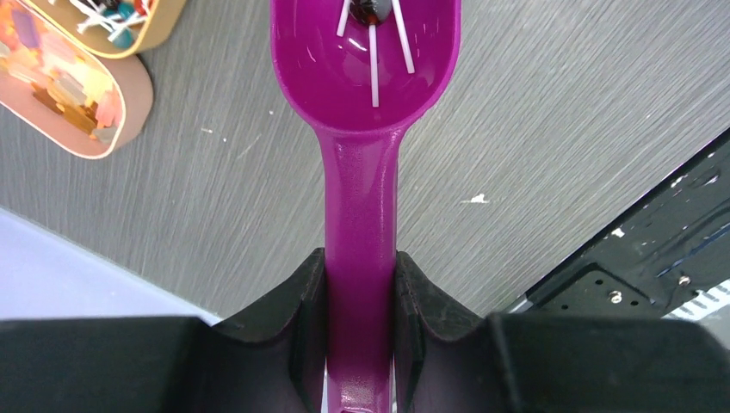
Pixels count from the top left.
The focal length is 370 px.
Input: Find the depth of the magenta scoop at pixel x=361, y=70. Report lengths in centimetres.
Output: Roughly 12.2 centimetres.
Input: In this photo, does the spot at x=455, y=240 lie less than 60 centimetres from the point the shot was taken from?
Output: Yes.
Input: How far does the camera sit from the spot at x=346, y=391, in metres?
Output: Its depth is about 0.122 metres.
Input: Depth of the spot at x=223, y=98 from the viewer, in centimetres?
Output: About 31.2 centimetres from the camera.
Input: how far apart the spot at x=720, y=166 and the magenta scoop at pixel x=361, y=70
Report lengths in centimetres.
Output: Around 29.2 centimetres.
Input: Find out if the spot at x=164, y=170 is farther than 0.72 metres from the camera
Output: No.
